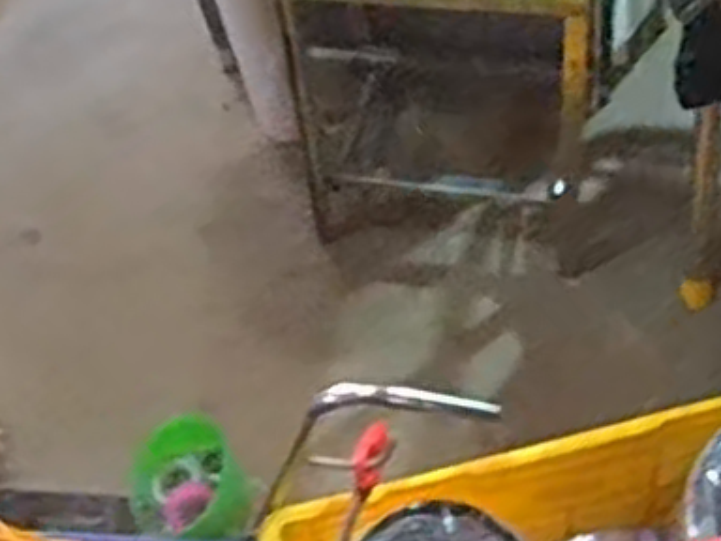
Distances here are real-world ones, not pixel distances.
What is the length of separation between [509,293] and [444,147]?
0.233 meters

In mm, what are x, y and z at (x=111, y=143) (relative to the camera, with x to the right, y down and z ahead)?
(-352, -185, 1847)

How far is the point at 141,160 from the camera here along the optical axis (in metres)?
1.836

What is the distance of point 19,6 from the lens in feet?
7.102

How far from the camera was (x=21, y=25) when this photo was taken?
216.2cm

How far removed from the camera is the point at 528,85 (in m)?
1.705

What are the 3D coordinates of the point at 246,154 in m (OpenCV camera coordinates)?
(-0.165, -0.176, 1.902)

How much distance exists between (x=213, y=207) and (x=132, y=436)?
0.347m

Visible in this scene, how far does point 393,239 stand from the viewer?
1.779 meters

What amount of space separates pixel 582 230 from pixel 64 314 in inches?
28.65

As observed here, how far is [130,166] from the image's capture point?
6.020 ft

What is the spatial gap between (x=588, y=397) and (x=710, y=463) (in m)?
0.446

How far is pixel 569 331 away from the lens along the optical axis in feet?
5.582

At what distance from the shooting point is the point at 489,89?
1.719 metres

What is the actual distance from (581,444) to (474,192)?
0.565m

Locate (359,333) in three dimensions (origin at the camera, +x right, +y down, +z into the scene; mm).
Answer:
(3, 86, 1752)

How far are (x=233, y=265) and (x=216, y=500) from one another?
0.594m

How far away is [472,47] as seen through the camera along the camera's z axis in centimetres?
170.1
